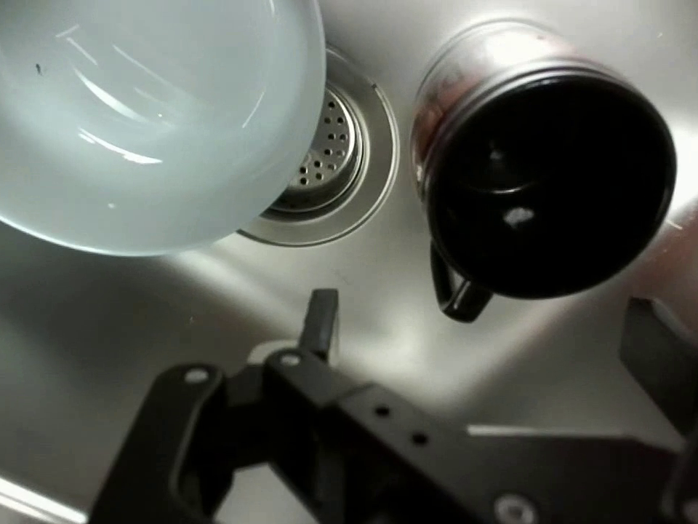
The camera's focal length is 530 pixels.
What's the camera depth reading for the glossy pale bowl at 118,131? (in inches) -> The photo places the glossy pale bowl at 118,131 at a depth of 11.5 in.
Who's farther from the camera here, the spot at 440,310 or the spot at 445,35? -> Seen from the camera, of the spot at 440,310 and the spot at 445,35 the further one is the spot at 440,310.
The glossy pale bowl at 118,131 from the spot at 317,478, distance? (in inches) -> The distance separating the glossy pale bowl at 118,131 and the spot at 317,478 is roughly 9.8 in.
Depth to the spot at 317,478, please. (in inches) -> The camera is separated from the spot at 317,478 by 4.0 in.
What is the distance between the camera and the spot at 202,316? (in inches) -> In this image, the depth of the spot at 202,316 is roughly 13.3 in.
How far is it from the spot at 440,310 over to the spot at 359,268? (in inches) -> In the real scene, the spot at 440,310 and the spot at 359,268 are separated by 2.3 in, point to point.
Now find how far the spot at 214,97 is from the spot at 445,35. (in inches) -> Between the spot at 445,35 and the spot at 214,97, the distance is 4.8 in.
